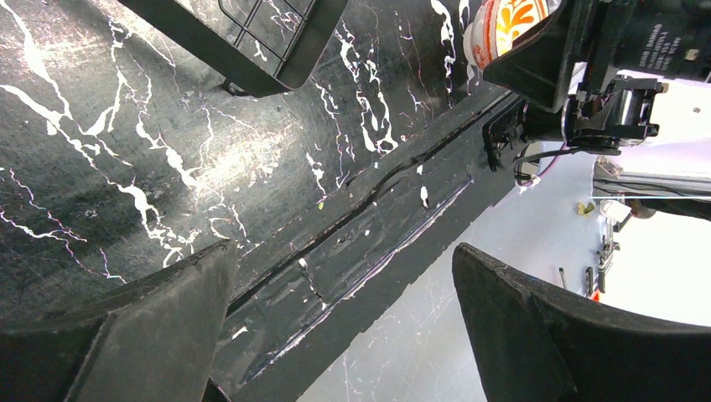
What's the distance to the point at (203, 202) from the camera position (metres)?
Approximately 0.261m.
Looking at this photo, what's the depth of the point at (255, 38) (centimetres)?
It's 24.4cm away.
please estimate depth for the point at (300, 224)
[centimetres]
The depth is 32.0cm.
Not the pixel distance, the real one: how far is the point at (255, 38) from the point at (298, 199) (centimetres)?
It comes to 12.9cm.
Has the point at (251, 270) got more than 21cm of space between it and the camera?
yes
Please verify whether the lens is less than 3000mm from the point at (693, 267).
yes
